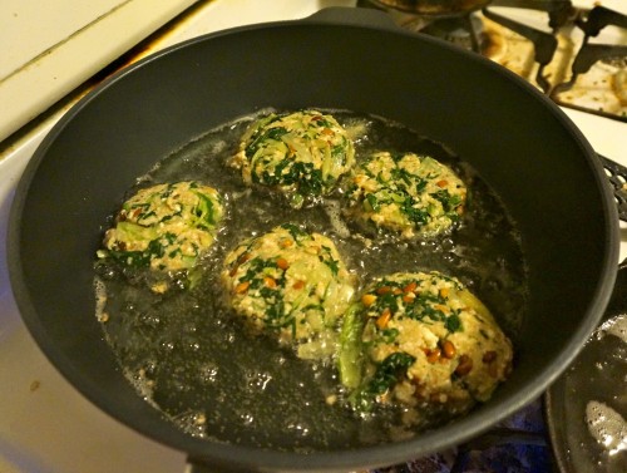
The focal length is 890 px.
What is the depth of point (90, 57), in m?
0.452
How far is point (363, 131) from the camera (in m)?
0.524
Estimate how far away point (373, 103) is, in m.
0.525
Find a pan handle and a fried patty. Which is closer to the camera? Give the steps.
Pan handle: at (354, 18), depth ≈ 51.3 cm
Fried patty: at (290, 286), depth ≈ 43.7 cm
Depths: 43.7 < 51.3
Closer: fried patty
